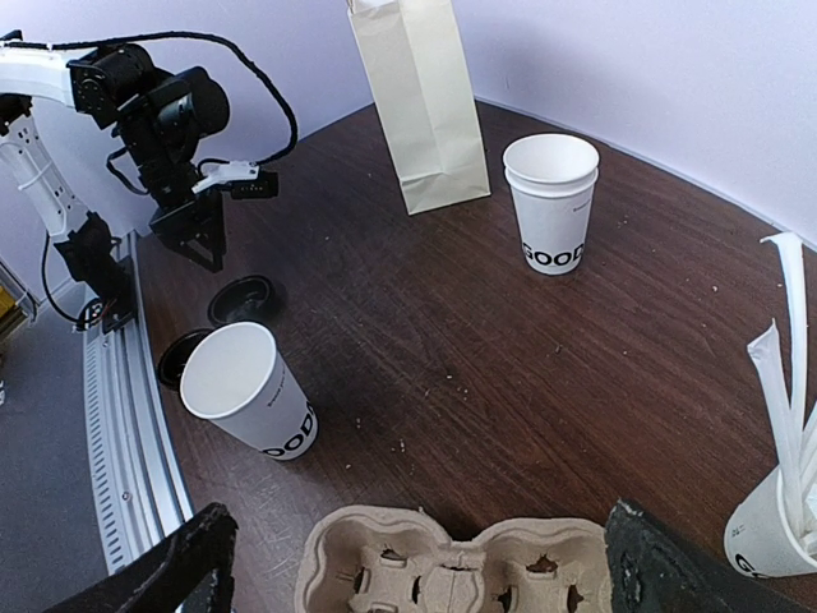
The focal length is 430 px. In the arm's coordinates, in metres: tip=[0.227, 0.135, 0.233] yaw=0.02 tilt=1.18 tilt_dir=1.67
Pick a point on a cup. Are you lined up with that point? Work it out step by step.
Cup: pixel (552, 169)
Spot straight below the gripper: (481, 595)
Gap right in the image: about 0.104 m
Gap up in the image: about 0.314 m
Image right, in the arm's axes = (cos(yaw), sin(yaw)) = (cos(0.02), sin(0.02)) = (1.000, 0.020)
Image up, in the arm's axes = (-sin(yaw), cos(yaw)) = (-0.020, 1.000)
Move = gap right * image right + gap up * image up = 0.104 * (1.000, 0.020) + 0.314 * (-0.020, 1.000) = (0.098, 0.316) m
New position = tip + move = (0.227, 0.135) + (0.098, 0.316) = (0.325, 0.451) m
Distance to move = sqrt(0.098^2 + 0.316^2) = 0.331 m
Lined up (within 0.02 m)? 0.331 >= 0.02, so no
